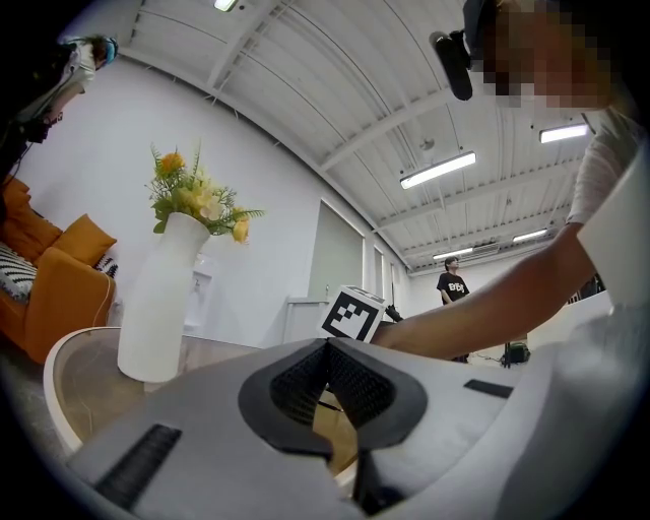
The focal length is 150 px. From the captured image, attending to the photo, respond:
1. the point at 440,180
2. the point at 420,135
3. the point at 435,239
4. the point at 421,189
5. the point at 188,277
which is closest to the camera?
the point at 188,277

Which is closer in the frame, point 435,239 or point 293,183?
point 293,183

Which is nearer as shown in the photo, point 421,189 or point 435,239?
point 421,189

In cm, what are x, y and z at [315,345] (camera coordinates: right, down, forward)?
(-0.7, 5.7, 9.4)

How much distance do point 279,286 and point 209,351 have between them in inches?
44.50

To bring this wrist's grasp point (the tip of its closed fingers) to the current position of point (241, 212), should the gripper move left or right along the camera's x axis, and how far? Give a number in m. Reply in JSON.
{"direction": "left", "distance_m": 0.159}

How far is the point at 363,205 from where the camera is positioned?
3.108 m

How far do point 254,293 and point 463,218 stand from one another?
14.748ft

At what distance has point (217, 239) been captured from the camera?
0.938 m

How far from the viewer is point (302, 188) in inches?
82.19

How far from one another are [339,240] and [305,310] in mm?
1612

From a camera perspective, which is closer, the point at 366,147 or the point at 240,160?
the point at 240,160

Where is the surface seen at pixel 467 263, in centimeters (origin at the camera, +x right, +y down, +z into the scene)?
(456.9, 11.2, 392.0)

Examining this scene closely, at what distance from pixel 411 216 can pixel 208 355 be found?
11.820 ft

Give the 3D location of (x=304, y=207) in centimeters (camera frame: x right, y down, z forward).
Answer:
(-30.3, -72.5, 204.0)

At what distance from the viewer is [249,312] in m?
1.201

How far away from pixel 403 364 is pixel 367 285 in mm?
3163

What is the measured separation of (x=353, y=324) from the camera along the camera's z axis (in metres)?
0.169

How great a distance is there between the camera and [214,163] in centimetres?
118.0

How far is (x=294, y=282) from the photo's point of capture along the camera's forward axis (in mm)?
1642

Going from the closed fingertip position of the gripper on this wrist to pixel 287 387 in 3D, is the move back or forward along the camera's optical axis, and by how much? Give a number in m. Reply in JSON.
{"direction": "back", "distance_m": 0.050}

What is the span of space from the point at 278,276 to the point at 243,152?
1.506 meters

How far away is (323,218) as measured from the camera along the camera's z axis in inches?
96.08

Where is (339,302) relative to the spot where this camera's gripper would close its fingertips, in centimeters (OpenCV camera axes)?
(0.9, -0.1, 7.6)

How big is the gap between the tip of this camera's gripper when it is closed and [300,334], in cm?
132.5

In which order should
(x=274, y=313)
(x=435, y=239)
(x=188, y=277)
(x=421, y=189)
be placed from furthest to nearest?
(x=435, y=239), (x=421, y=189), (x=274, y=313), (x=188, y=277)

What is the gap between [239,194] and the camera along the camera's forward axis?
134.7 cm
